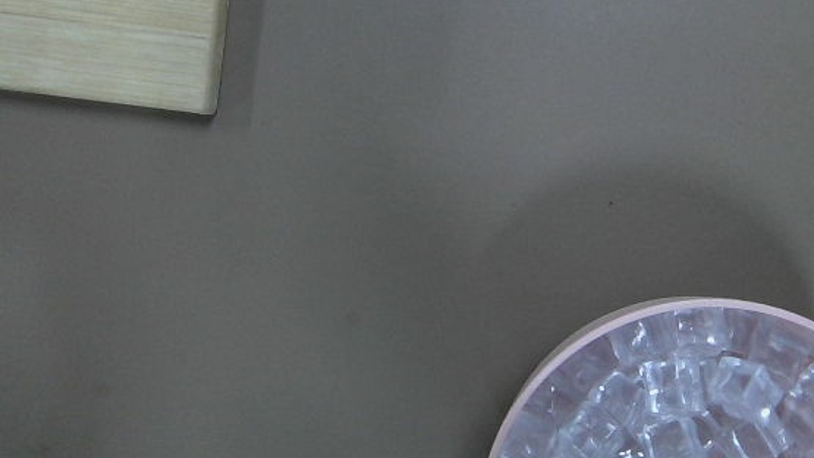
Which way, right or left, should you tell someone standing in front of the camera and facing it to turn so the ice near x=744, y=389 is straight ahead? Left
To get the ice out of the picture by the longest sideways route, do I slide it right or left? Left
